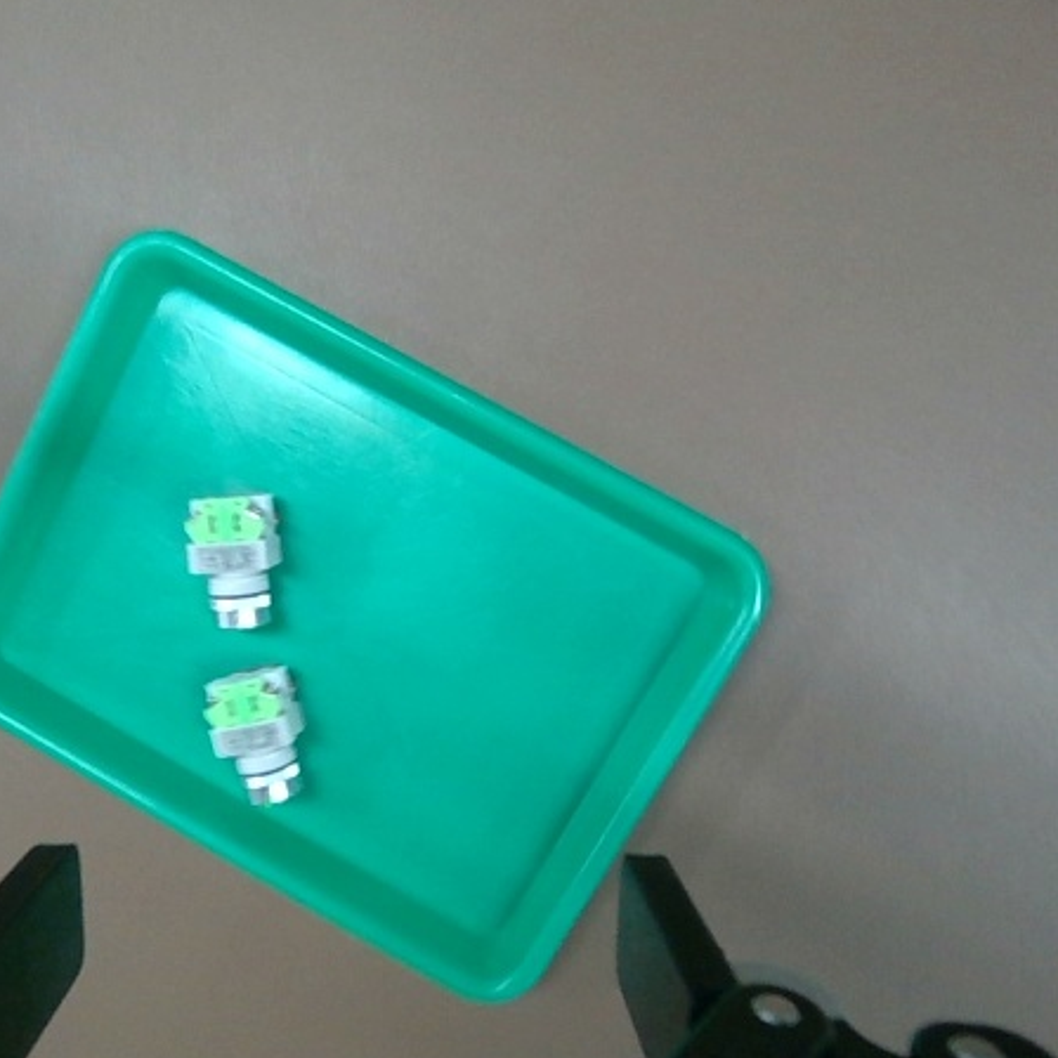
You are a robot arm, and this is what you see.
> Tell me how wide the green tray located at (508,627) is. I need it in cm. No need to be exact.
approximately 33 centimeters
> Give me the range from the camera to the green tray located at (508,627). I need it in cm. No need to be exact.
approximately 44 centimeters
